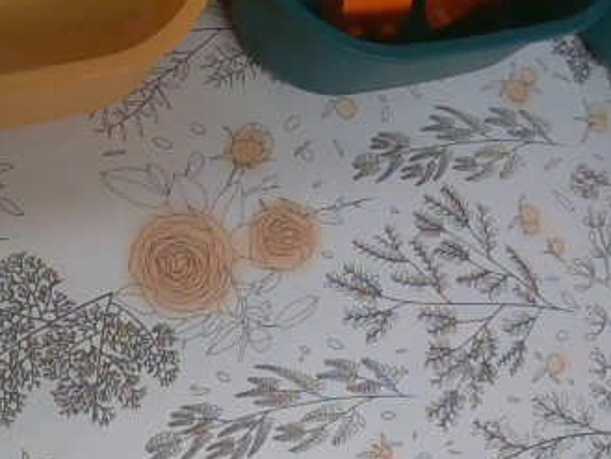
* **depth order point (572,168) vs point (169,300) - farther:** point (572,168)
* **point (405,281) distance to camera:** 308 mm
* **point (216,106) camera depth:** 299 mm
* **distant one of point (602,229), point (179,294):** point (602,229)
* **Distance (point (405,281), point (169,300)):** 100 mm
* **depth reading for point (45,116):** 256 mm
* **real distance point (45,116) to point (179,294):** 79 mm
